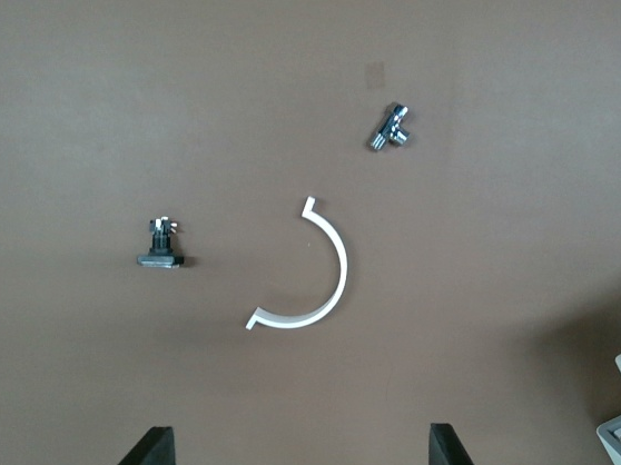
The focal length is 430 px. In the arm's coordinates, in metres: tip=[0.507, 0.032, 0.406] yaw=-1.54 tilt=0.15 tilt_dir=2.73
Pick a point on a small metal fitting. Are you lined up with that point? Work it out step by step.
Small metal fitting: at (391, 127)
Where the gripper would land: (343, 251)
Error right in the picture ≈ 0.060 m
Error up in the picture ≈ 0.152 m
Picture right, in the arm's axes = (cos(yaw), sin(yaw)) = (cos(-1.54), sin(-1.54)) = (0.031, -1.000)
Picture up, in the arm's axes = (-sin(yaw), cos(yaw)) = (1.000, 0.031)
Move = error right × picture right + error up × picture up = 0.060 × (0.031, -1.000) + 0.152 × (1.000, 0.031) = (0.154, -0.055) m
Target = tip + move = (0.507, 0.032) + (0.154, -0.055) = (0.661, -0.023) m
Length of the move = √(0.154² + (-0.055)²) = 0.164 m
Lined up (within 0.02 m)? 0.164 ≥ 0.02, so no
